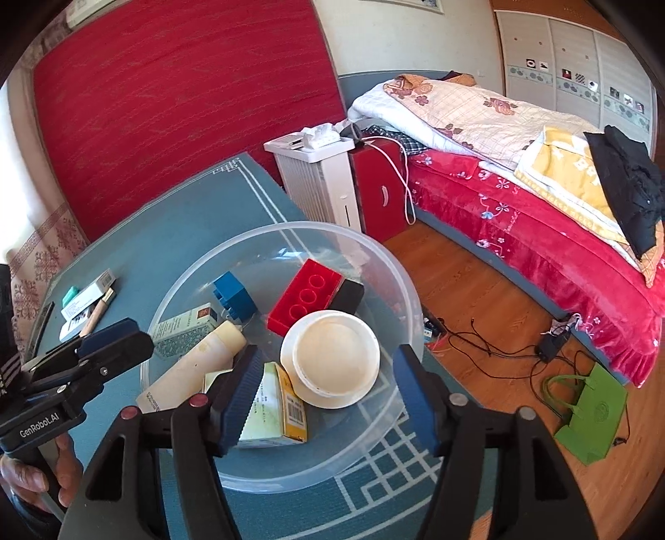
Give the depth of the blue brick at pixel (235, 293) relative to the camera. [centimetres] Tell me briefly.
The distance from the camera to the blue brick at pixel (235, 293) is 20cm.
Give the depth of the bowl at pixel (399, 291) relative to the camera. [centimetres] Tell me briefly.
The distance from the camera to the bowl at pixel (399, 291) is 17cm.
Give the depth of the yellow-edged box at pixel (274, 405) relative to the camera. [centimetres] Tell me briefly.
The distance from the camera to the yellow-edged box at pixel (274, 405) is 12cm.
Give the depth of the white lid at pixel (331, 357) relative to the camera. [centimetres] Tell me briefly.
The distance from the camera to the white lid at pixel (331, 357) is 15cm.
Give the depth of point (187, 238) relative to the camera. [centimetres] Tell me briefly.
The distance from the camera to point (187, 238) is 35cm.
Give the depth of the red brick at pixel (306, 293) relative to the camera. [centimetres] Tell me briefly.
The distance from the camera to the red brick at pixel (306, 293) is 19cm.
